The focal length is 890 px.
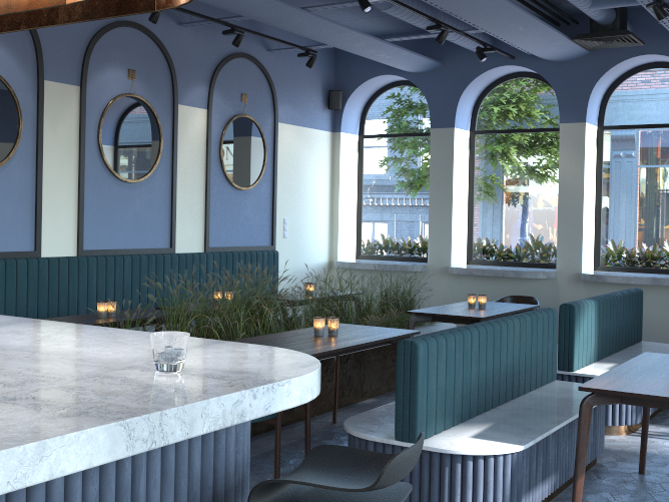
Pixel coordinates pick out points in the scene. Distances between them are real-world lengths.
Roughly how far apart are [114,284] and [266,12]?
2.88 metres

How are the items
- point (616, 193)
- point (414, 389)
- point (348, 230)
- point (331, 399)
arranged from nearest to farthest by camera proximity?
point (414, 389) < point (331, 399) < point (616, 193) < point (348, 230)

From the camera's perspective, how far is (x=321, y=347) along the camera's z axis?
17.7ft

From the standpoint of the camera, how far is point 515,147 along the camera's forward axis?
1090 centimetres

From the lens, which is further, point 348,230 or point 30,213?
point 348,230

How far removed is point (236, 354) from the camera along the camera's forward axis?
2791 mm

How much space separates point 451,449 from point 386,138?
26.1 ft

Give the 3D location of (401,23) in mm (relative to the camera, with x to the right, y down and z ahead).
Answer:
(799, -2729, 10609)

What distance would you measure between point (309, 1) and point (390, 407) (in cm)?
576

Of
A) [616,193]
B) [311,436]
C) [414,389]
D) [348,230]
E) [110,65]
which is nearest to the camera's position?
[414,389]

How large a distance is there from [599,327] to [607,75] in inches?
155

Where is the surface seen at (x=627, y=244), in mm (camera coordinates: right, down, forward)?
(3357, -70, 10229)

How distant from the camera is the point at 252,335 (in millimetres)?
6924

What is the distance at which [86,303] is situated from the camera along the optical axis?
802 centimetres

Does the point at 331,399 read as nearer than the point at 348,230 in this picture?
Yes

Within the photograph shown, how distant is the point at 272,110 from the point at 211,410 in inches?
340

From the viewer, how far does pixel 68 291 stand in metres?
7.83

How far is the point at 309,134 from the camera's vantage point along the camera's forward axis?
11.2 metres

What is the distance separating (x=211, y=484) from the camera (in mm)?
2476

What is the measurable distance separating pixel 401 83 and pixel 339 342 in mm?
6697

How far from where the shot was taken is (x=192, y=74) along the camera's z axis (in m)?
9.24

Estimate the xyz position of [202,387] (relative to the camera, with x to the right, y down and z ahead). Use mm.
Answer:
(-331, 342, 2237)

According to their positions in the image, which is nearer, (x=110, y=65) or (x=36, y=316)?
(x=36, y=316)
